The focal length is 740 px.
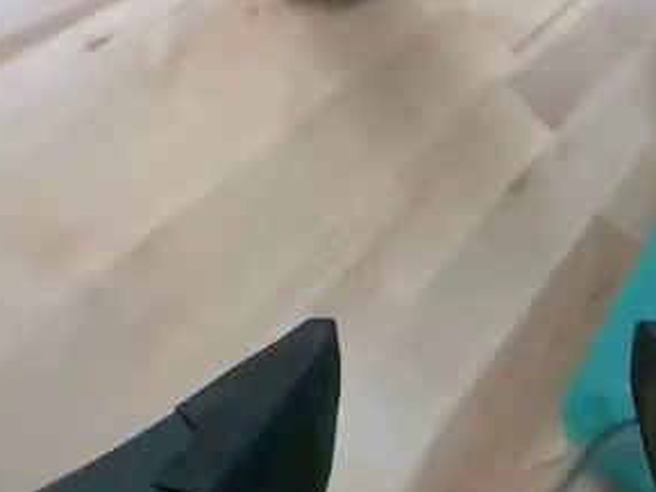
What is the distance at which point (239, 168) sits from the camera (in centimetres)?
31.5

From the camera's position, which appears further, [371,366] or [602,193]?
[602,193]

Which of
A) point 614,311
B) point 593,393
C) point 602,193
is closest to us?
point 593,393

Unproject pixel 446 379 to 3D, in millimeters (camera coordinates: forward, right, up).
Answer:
(306, 50, -56)

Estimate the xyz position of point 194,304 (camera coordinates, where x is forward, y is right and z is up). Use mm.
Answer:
(286, -49, -22)

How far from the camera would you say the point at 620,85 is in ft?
1.37

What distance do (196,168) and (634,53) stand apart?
0.943 ft

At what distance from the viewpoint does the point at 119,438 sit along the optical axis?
0.26 m

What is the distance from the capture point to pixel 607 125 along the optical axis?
0.40m

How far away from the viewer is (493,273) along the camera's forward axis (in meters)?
0.34

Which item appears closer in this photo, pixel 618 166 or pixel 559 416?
pixel 559 416

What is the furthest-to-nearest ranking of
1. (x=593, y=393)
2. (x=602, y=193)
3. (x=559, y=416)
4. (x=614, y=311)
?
(x=602, y=193) → (x=614, y=311) → (x=559, y=416) → (x=593, y=393)

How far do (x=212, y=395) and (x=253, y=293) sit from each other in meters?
0.22

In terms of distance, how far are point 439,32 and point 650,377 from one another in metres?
0.32

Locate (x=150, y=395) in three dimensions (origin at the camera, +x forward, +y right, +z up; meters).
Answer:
(0.269, -0.061, -0.052)

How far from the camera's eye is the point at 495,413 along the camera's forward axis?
30.7cm

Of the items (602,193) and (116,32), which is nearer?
(116,32)

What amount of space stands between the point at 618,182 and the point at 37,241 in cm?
28.5

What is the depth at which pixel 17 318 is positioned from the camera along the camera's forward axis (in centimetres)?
26.5

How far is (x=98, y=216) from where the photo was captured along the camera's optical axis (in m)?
0.29

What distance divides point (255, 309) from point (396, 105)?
12.8 cm

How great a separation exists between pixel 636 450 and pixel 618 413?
0.070 feet

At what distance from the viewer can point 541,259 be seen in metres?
0.35
